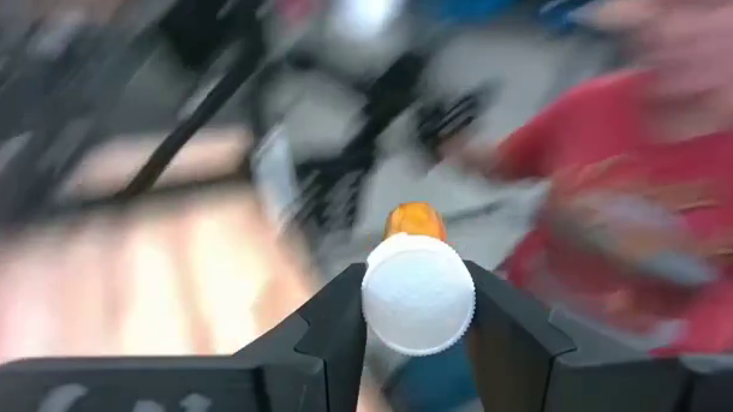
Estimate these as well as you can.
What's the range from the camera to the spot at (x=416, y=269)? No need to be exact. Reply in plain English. Approximately 8 centimetres.
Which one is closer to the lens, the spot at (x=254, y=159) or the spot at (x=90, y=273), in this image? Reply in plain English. The spot at (x=90, y=273) is nearer the lens.
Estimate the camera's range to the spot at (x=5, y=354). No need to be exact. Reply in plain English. That's 44 centimetres.
